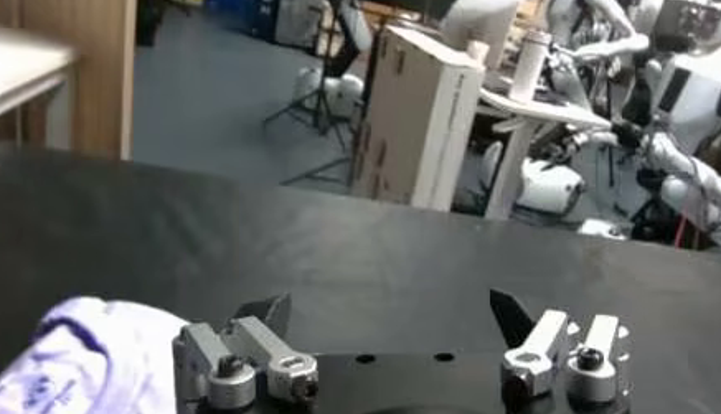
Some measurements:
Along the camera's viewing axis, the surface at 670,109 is 1.899 m out.
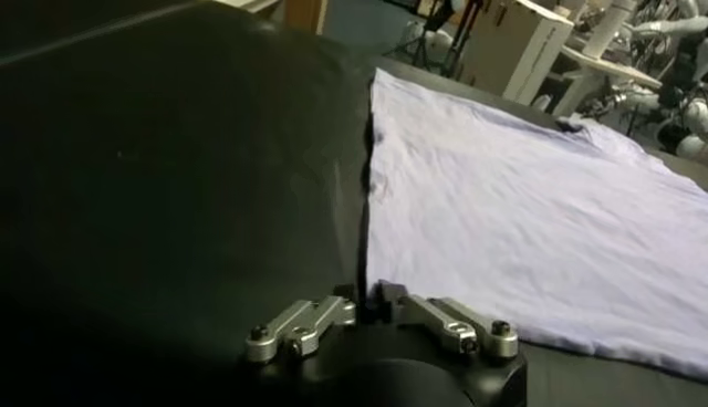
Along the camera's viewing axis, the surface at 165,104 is 0.331 m out.
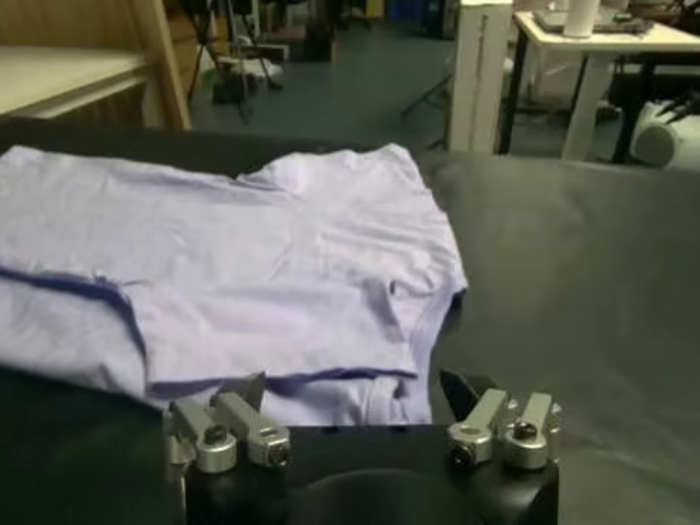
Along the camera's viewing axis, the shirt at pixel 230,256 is 0.378 m out.
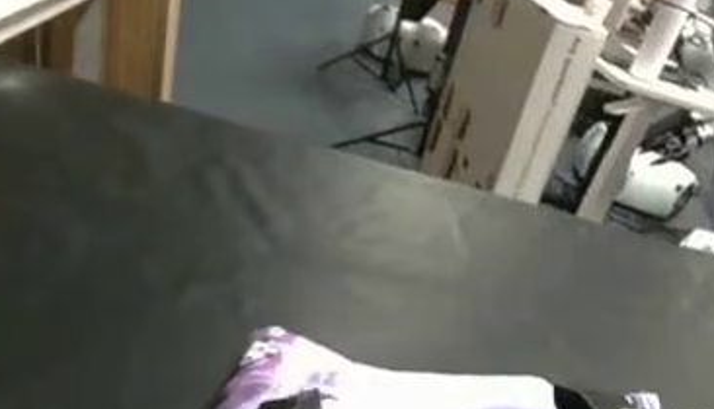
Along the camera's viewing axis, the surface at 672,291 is 0.573 m out.
